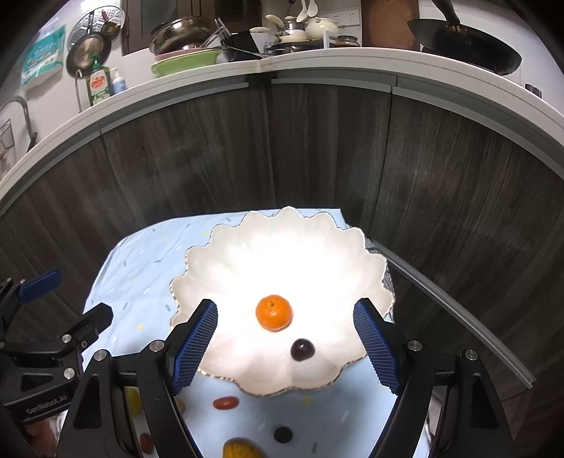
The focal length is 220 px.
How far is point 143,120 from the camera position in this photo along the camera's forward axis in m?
0.365

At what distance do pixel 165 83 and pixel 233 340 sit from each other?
52.6 cm

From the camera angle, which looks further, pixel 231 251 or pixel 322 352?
pixel 231 251

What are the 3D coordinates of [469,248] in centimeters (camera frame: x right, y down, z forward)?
(30.1, 1.0, 26.2)

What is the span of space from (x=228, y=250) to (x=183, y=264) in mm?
106

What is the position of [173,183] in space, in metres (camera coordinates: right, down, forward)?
(-0.297, -0.157, 0.506)

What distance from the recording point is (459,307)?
0.313 metres

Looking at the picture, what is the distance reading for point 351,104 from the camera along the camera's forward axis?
0.329 metres

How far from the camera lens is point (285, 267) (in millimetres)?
354

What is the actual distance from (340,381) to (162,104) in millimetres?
623

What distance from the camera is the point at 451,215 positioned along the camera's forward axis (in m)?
0.273

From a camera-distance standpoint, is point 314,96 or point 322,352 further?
point 314,96

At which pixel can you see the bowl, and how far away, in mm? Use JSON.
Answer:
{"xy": [317, 254], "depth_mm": 348}

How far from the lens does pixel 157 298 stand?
0.319 metres

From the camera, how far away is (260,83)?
1.573 feet

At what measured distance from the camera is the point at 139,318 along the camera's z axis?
0.287 meters

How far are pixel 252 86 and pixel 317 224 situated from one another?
1.441 ft

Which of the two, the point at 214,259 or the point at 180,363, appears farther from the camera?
the point at 214,259
